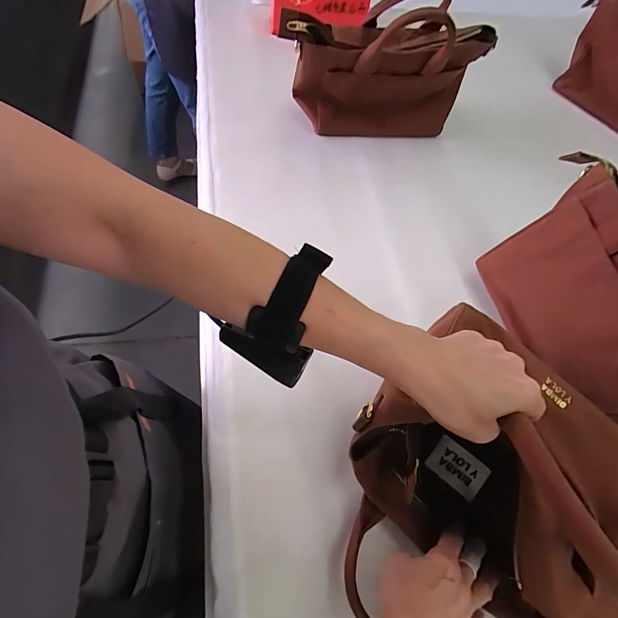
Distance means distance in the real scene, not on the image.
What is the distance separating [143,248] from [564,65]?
3.616ft

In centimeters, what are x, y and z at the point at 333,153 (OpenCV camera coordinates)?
(4.1, -28.4, 71.3)

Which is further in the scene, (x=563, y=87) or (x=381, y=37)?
(x=563, y=87)

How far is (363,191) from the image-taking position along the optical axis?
73.9cm

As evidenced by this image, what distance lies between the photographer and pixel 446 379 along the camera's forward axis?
23.9cm

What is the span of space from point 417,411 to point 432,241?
1.806ft

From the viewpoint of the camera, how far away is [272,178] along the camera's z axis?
74.3 centimetres

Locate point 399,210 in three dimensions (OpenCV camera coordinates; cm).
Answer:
(17.2, -18.7, 75.2)

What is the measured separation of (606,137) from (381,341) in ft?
3.233

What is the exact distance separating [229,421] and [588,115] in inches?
40.98

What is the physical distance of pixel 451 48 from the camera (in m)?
0.603

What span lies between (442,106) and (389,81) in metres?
0.118

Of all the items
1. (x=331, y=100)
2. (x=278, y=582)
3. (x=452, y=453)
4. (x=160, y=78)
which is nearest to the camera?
(x=278, y=582)

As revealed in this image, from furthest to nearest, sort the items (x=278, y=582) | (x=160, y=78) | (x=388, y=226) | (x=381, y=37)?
(x=160, y=78) > (x=388, y=226) > (x=381, y=37) > (x=278, y=582)

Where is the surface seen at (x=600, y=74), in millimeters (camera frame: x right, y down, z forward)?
(619, -496, 879)

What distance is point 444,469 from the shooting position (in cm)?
40.6

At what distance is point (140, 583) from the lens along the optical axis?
0.952ft

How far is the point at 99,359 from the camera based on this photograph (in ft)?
1.250

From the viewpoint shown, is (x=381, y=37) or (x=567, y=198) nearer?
(x=567, y=198)

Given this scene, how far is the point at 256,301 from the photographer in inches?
8.88

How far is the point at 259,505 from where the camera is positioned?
378 millimetres

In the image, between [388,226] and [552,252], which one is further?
[388,226]

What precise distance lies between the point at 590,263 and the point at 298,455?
38.0cm
